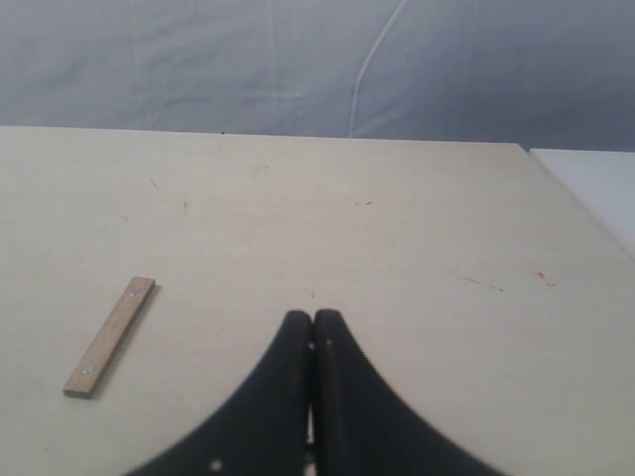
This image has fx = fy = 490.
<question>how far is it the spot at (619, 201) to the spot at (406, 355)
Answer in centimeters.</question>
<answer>39.2 centimeters</answer>
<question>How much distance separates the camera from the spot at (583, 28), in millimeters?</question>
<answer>721 millimeters</answer>
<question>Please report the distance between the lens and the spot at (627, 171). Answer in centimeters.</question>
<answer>66.5 centimeters</answer>
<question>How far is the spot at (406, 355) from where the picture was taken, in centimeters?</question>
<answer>36.0 centimeters</answer>
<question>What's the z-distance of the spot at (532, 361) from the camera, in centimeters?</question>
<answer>36.4 centimeters</answer>
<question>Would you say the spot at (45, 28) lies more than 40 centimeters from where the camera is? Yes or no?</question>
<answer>yes</answer>
